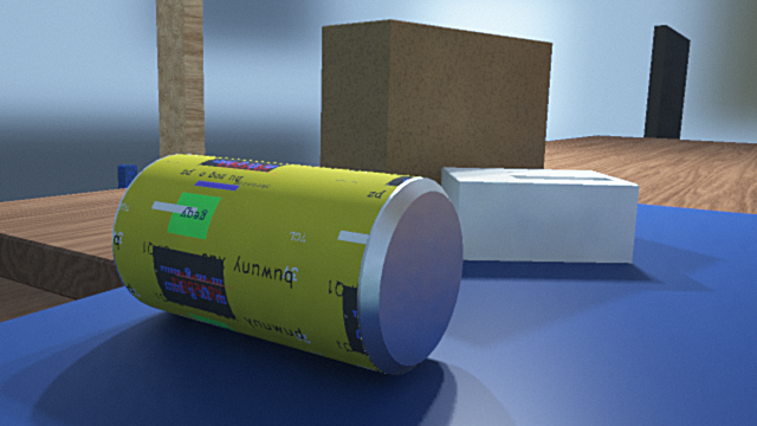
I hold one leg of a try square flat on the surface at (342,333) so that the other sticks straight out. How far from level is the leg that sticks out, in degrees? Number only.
23
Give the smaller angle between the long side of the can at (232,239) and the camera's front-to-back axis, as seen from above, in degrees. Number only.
58
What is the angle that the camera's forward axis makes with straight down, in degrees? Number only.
80
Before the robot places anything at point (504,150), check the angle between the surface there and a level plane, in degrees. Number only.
90
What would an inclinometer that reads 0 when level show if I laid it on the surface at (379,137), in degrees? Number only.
90
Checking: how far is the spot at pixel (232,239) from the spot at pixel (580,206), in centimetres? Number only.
23.3
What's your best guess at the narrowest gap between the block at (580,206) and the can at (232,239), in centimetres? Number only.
12.2
